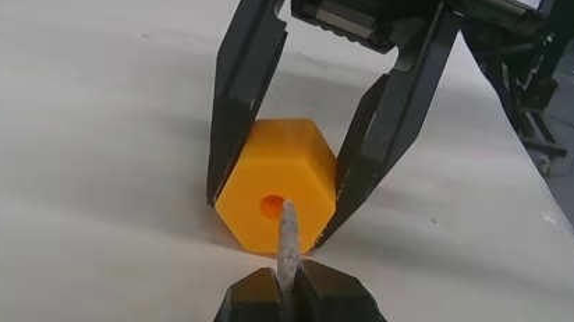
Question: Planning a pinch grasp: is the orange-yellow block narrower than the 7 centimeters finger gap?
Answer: yes

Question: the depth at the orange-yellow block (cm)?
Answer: 13.6 centimeters

